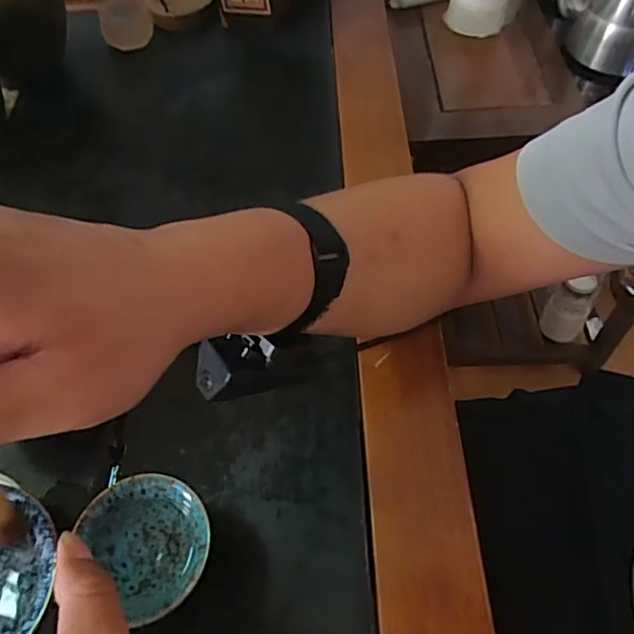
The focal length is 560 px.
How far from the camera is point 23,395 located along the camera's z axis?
165 millimetres

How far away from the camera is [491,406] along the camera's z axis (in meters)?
0.585

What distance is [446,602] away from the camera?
332mm

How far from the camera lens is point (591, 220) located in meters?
0.301

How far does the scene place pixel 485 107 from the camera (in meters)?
0.686

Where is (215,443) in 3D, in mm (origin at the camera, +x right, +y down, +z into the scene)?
(-75, 92, 408)

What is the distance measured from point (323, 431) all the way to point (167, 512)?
117mm

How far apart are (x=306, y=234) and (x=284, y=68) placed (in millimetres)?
444

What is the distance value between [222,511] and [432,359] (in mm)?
187

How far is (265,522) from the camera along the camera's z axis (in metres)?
0.365

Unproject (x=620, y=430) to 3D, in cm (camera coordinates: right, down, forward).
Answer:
(26.0, 9.7, 49.4)

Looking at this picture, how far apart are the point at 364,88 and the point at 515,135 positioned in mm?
191

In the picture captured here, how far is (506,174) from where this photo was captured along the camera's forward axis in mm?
358

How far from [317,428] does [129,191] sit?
1.018ft

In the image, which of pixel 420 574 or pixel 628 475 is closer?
pixel 420 574

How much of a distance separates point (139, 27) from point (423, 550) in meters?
0.658

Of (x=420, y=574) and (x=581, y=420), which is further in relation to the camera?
(x=581, y=420)

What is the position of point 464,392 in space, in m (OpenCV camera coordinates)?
(0.302, 0.156, 1.169)

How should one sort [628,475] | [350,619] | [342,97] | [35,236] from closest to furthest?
[35,236], [350,619], [628,475], [342,97]

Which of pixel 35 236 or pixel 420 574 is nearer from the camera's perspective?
pixel 35 236

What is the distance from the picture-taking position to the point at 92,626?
0.724ft

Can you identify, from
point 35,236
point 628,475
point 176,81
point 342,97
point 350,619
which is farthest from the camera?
point 176,81

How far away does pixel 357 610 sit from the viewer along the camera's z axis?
1.090 feet
